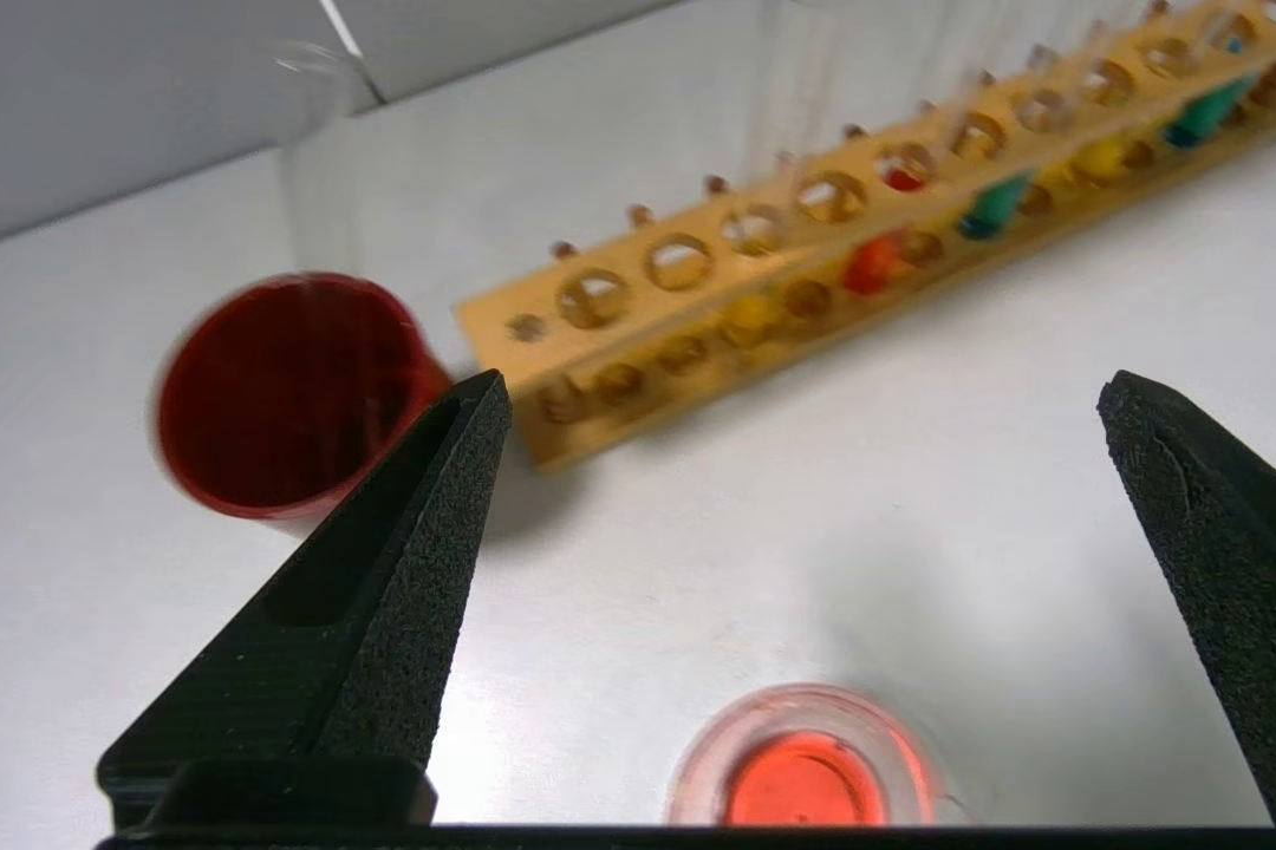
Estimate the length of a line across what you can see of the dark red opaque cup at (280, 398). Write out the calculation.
Actual size ~ 8.1 cm
Endpoints: (190, 495), (383, 289)
Apparent size = sqrt((383 - 190)**2 + (495 - 289)**2) = 282 px
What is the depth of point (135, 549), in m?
0.300
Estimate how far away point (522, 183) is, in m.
0.364
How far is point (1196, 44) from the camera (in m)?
0.284
